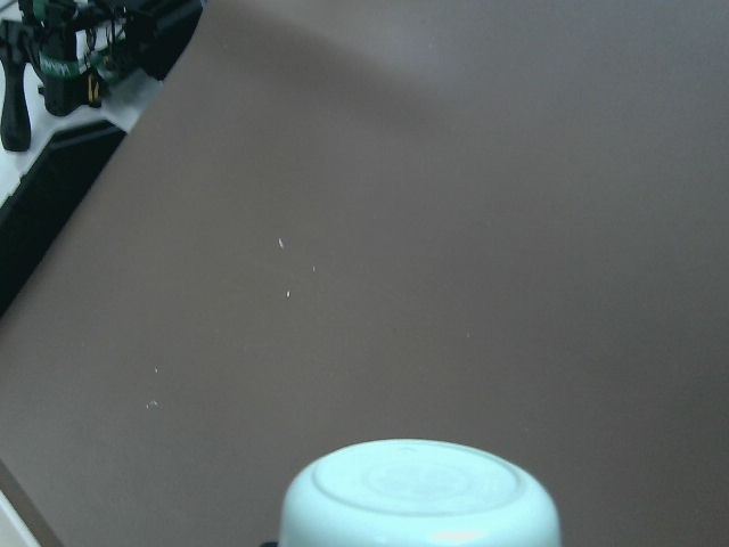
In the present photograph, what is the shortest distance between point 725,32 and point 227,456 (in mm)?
468

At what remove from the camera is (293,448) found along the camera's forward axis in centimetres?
38.9

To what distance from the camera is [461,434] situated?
0.35m

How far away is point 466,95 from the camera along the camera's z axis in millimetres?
412

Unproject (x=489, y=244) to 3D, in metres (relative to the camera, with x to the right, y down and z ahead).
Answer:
(0.089, -0.023, 0.379)

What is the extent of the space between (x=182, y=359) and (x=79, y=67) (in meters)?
0.35

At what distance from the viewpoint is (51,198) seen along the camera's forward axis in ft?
1.58

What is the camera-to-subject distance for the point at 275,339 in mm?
415

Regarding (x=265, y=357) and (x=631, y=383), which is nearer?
(x=631, y=383)

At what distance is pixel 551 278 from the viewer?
0.36 m

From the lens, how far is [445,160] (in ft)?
1.33

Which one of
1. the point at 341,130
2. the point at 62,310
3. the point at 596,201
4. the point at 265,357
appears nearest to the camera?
the point at 596,201

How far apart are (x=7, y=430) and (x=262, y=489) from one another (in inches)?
10.49

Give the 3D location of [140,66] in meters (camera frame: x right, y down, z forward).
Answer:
(-0.235, -0.220, 0.554)

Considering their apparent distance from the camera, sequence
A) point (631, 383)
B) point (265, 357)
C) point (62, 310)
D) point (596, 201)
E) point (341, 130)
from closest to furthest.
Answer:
point (631, 383), point (596, 201), point (265, 357), point (341, 130), point (62, 310)

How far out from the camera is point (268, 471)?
1.284 ft

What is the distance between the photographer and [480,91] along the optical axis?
16.12 inches

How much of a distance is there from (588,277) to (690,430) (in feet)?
0.36

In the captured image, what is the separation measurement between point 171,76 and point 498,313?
1.271ft

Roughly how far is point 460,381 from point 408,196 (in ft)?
0.47

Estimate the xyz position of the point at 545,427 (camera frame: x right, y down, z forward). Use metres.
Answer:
(0.115, 0.097, 0.339)

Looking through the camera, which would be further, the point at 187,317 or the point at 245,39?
the point at 245,39

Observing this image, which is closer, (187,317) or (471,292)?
(471,292)
